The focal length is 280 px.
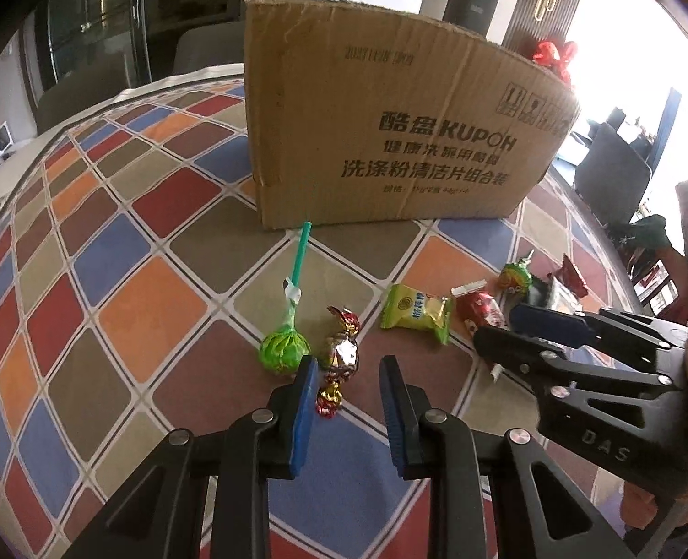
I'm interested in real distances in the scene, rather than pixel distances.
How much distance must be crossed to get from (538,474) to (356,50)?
0.539ft

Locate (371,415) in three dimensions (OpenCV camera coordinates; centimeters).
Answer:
(1.5, 7.1, 13.6)

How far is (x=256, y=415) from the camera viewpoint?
74mm

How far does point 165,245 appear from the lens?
17.7 centimetres

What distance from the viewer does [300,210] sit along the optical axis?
17.9cm

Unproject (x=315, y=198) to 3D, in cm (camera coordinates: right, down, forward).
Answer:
(-1.8, -5.1, 17.2)

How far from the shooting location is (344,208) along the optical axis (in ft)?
0.612

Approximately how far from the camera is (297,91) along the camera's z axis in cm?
10.7

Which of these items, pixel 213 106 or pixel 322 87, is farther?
pixel 213 106

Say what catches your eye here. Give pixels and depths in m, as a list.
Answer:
- foil-wrapped candy [340,354]: 0.131 m
- cardboard box [388,136]: 0.139 m
- green lollipop [285,347]: 0.127 m

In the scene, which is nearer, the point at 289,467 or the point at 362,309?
the point at 289,467

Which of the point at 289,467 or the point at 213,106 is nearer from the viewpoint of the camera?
the point at 289,467

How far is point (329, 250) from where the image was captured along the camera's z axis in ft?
0.626

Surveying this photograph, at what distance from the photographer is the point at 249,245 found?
0.608ft

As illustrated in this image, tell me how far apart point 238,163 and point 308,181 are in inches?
4.79

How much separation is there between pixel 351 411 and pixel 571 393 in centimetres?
10.6

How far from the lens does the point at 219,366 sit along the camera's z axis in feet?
0.458

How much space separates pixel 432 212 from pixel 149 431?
244 mm
